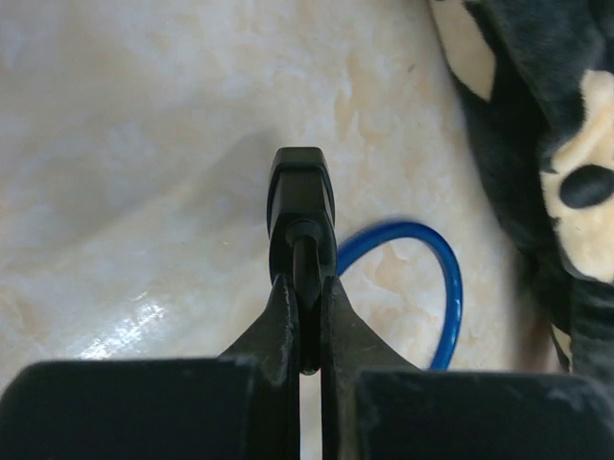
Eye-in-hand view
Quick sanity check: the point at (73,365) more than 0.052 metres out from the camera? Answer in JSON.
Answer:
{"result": false}
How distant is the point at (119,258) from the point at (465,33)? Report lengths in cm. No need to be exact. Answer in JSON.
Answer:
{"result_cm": 22}
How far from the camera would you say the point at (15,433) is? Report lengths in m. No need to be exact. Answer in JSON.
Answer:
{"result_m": 0.03}
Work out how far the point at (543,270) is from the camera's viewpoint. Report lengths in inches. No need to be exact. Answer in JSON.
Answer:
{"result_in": 15}
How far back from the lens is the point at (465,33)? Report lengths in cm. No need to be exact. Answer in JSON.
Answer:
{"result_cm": 24}
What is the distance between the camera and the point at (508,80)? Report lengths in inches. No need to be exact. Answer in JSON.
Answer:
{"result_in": 9}
